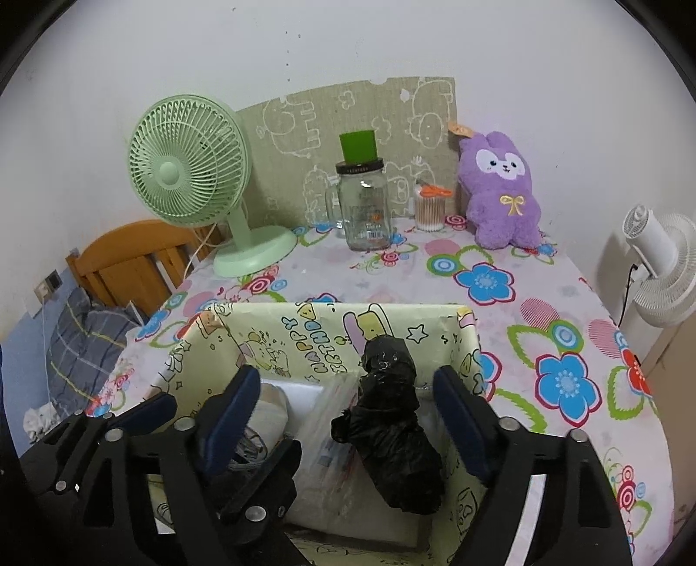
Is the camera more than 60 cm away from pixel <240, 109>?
No.
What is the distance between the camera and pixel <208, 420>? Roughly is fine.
7 cm.
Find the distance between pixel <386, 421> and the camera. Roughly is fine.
12 cm.
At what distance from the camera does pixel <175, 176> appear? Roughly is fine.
28 cm.
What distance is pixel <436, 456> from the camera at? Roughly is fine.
11 cm.
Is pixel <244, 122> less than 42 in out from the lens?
Yes.
